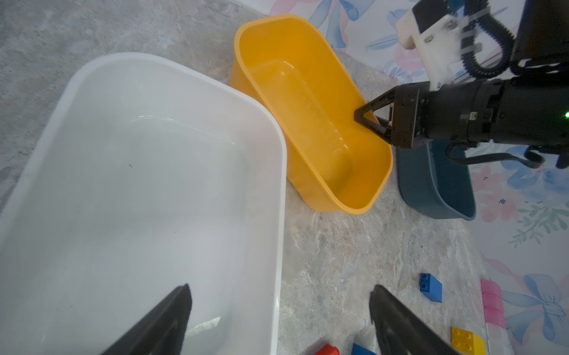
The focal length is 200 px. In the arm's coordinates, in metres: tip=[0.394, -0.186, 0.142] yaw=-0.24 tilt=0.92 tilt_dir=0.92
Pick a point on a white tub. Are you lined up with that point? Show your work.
White tub: pixel (145, 206)
Going straight down, the gripper lands at: (219, 278)
Error right in the image: about -0.074 m
Error up in the image: about 0.060 m
Image right, in the arm's axes = (cos(yaw), sin(yaw)) = (cos(-0.24), sin(-0.24)) = (0.971, -0.238)
Image up, in the arm's axes = (-sin(yaw), cos(yaw)) = (0.238, 0.971)
Move = error right * image right + error up * image up = -0.074 * (0.971, -0.238) + 0.060 * (0.238, 0.971) = (-0.058, 0.076) m
Goal = tip + move = (0.394, -0.186) + (-0.058, 0.076) = (0.336, -0.110) m
Length of the move = sqrt((-0.058)^2 + 0.076^2) = 0.096 m
Lined up (within 0.02 m)? 0.096 >= 0.02, so no
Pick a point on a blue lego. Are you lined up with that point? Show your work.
Blue lego: pixel (429, 285)
Going straight down, the gripper lands at: (219, 278)
Error right in the image: about 0.361 m
Error up in the image: about -0.023 m
Image right, in the arm's axes = (cos(yaw), sin(yaw)) = (cos(-0.24), sin(-0.24)) = (0.971, -0.238)
Image up, in the arm's axes = (-sin(yaw), cos(yaw)) = (0.238, 0.971)
Move = error right * image right + error up * image up = 0.361 * (0.971, -0.238) + (-0.023) * (0.238, 0.971) = (0.345, -0.108) m
Goal = tip + move = (0.394, -0.186) + (0.345, -0.108) = (0.739, -0.294) m
Length of the move = sqrt(0.345^2 + (-0.108)^2) = 0.362 m
Lined up (within 0.02 m)? 0.362 >= 0.02, so no
